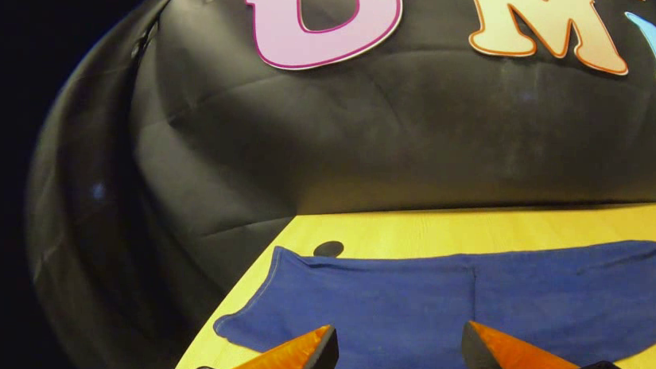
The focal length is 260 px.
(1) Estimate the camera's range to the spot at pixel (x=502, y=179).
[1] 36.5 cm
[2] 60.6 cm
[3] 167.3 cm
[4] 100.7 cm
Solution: 1
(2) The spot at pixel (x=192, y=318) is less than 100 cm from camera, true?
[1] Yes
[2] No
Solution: 1
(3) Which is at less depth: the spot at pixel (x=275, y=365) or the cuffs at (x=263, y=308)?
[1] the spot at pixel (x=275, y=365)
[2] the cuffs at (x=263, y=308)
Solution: 1
